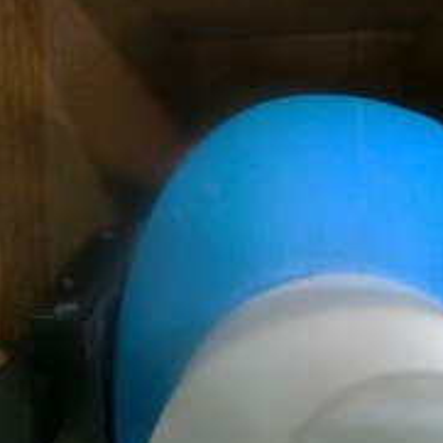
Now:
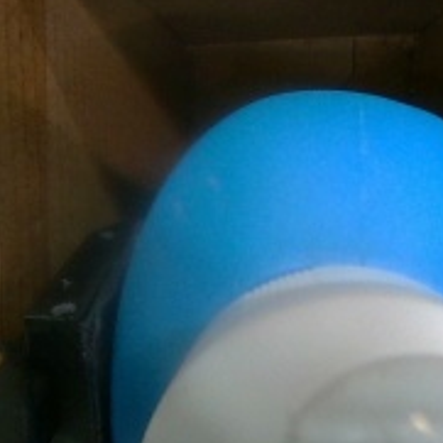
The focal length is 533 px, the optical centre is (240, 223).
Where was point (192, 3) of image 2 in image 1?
[188, 2]
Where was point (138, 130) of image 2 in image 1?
[136, 130]
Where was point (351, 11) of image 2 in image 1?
[348, 8]
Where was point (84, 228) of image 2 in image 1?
[83, 230]
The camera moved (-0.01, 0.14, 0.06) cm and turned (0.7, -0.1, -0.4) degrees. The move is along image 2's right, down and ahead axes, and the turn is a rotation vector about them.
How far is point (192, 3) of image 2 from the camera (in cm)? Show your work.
In image 1: (188, 2)
Lens distortion: small
Corrected for the turn = (188, 2) rotated by (-0.7, 0.1, 0.4) degrees = (191, 9)
Parallax in y = 9 - 3 = 6 px, too small to triangulate
Estimated depth: about 15.2 cm
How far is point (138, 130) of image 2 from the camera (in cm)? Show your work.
In image 1: (136, 130)
Lens distortion: small
Corrected for the turn = (136, 130) rotated by (-0.7, 0.1, 0.4) degrees = (138, 136)
Parallax in y = 136 - 130 = 6 px, too small to triangulate
Estimated depth: about 14.1 cm
